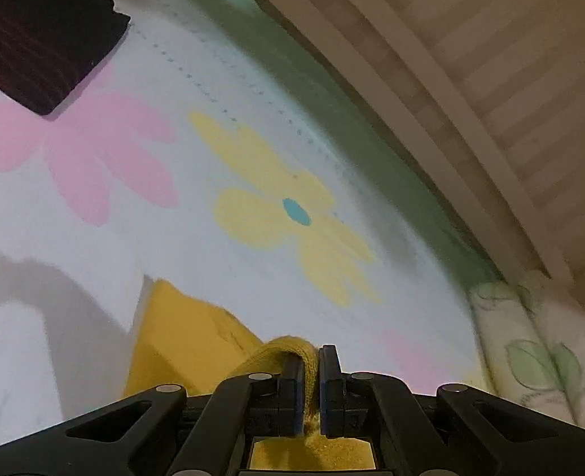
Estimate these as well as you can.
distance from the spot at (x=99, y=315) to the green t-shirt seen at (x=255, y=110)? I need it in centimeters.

I'd need a view that shows the green t-shirt, and this one doesn't.

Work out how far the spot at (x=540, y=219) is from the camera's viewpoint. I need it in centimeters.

I'd estimate 107.4 cm.

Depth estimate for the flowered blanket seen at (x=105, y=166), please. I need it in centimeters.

32.0 cm.

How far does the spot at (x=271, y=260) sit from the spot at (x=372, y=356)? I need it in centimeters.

My estimate is 16.3 cm.

